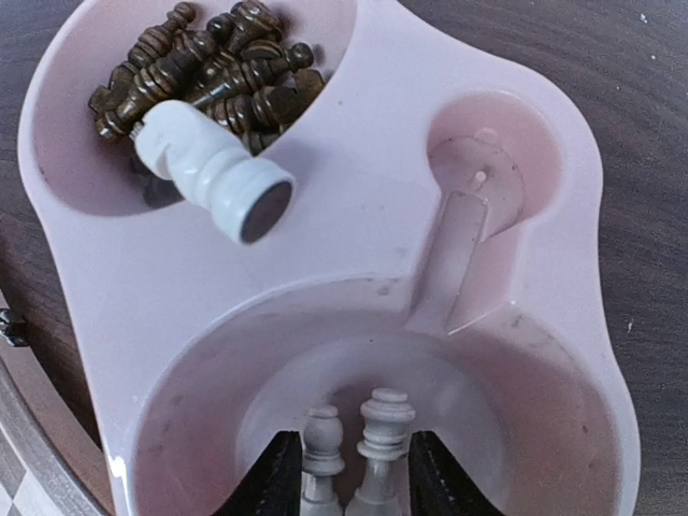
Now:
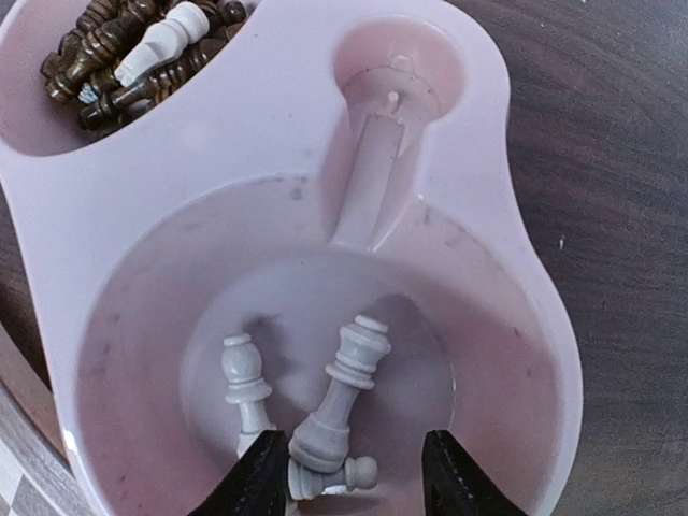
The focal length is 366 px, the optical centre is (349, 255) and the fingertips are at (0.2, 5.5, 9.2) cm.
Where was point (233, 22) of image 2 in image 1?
[300, 66]
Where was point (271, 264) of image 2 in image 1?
[339, 342]
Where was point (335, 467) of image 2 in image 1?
out of view
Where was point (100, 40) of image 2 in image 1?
[154, 78]
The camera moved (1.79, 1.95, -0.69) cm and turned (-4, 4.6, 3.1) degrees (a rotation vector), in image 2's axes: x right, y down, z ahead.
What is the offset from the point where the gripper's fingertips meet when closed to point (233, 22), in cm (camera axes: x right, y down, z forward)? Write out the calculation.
In image 1: (300, 66)
Lens distortion: too large to triangulate
Depth by eye: about 12.4 cm
Right of the camera: about -4.7 cm
Down from the camera: about -9.6 cm
From the fingertips = (right, down, depth) - fingertips = (-4.7, -9.6, 12.4) - (0.2, 5.5, 9.2) = (-4.9, -15.1, 3.2) cm
Would the fingertips close on that exact spot? no
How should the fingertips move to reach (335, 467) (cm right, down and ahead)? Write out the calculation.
In image 1: out of view, so can't triangulate
Depth by eye: about 9.5 cm
Right of the camera: about -0.4 cm
Down from the camera: about 6.2 cm
From the fingertips = (right, down, depth) - fingertips = (-0.4, 6.2, 9.5) - (0.2, 5.5, 9.2) = (-0.6, 0.7, 0.3) cm
Would the fingertips close on that exact spot? yes
